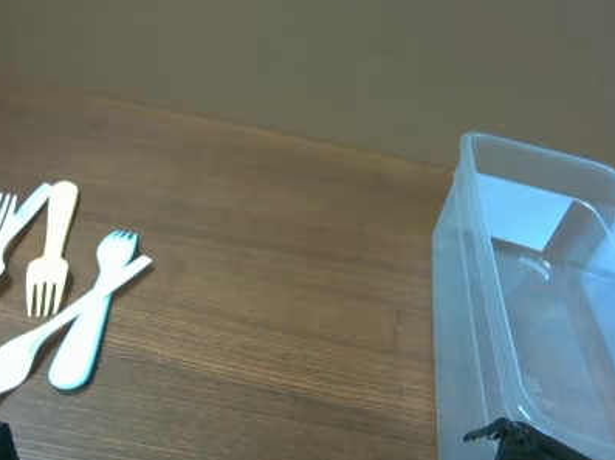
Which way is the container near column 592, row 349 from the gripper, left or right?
Right
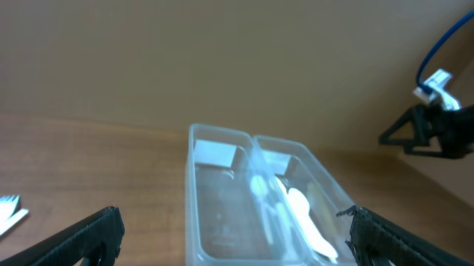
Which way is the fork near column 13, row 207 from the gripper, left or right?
Left
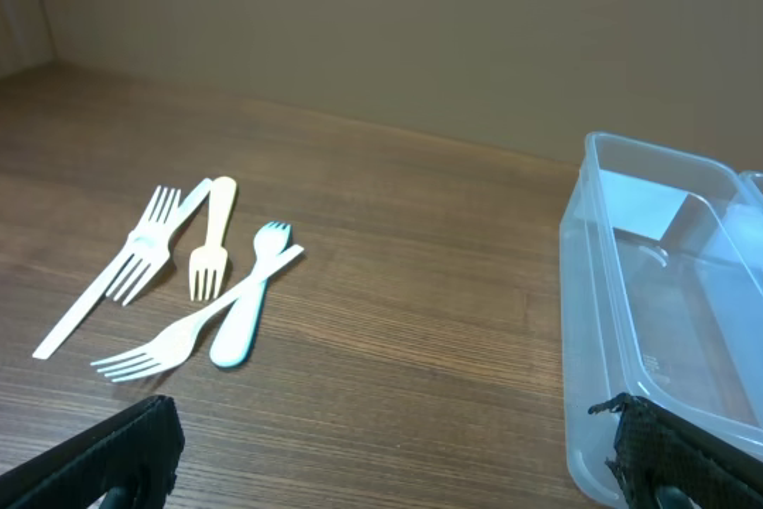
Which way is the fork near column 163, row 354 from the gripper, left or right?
Left
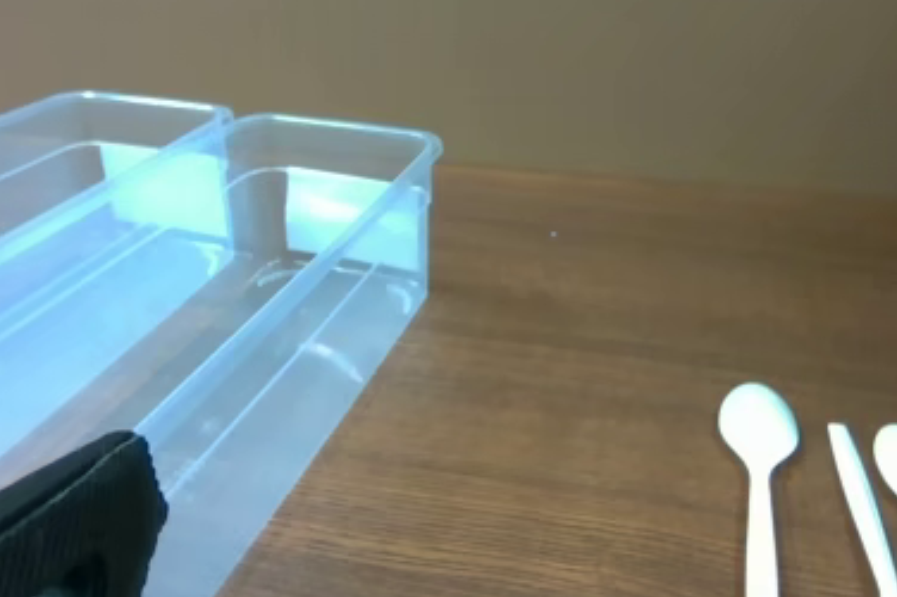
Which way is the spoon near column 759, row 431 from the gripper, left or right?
Right
